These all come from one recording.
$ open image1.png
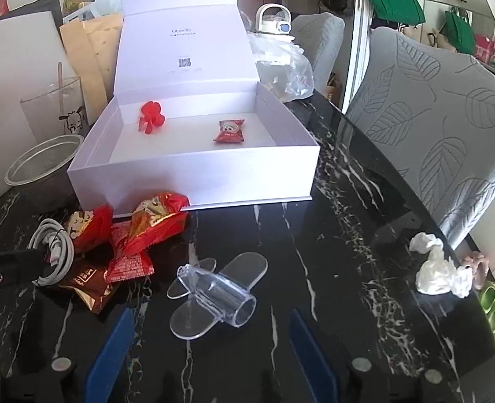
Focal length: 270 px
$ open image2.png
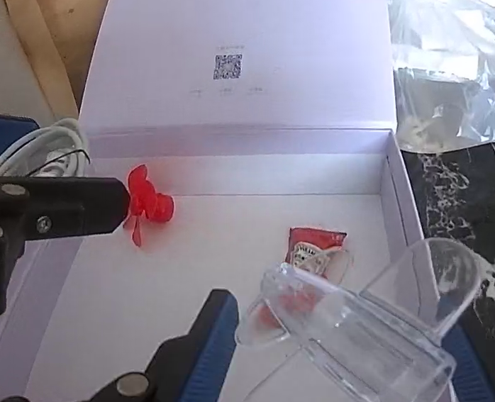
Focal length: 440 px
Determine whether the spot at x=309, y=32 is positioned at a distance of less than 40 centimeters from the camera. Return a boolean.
true
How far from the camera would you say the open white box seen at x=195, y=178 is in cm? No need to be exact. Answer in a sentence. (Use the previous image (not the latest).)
Relative to the camera, the open white box seen at x=195, y=178 sits at a depth of 23 centimeters.
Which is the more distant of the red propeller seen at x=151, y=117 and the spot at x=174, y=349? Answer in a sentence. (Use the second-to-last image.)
Of the red propeller seen at x=151, y=117 and the spot at x=174, y=349, the more distant from the viewpoint is the red propeller seen at x=151, y=117.
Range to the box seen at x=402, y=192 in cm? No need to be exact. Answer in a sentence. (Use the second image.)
The box seen at x=402, y=192 lies at roughly 23 centimeters from the camera.
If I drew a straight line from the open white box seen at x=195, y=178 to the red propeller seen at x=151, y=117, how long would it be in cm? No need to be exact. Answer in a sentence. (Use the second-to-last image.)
The red propeller seen at x=151, y=117 lies at a distance from the open white box seen at x=195, y=178 of about 18 centimeters.
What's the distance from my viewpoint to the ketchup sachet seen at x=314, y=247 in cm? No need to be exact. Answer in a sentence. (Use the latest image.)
The ketchup sachet seen at x=314, y=247 appears at a camera distance of 26 centimeters.
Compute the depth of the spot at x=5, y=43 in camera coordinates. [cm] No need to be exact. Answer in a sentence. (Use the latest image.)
In camera coordinates, the spot at x=5, y=43 has a depth of 32 centimeters.
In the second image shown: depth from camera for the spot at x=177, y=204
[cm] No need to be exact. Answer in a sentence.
The camera is separated from the spot at x=177, y=204 by 31 centimeters.
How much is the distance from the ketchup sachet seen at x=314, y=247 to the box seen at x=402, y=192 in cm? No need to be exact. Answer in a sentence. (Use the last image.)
The distance of the ketchup sachet seen at x=314, y=247 from the box seen at x=402, y=192 is about 6 centimeters.
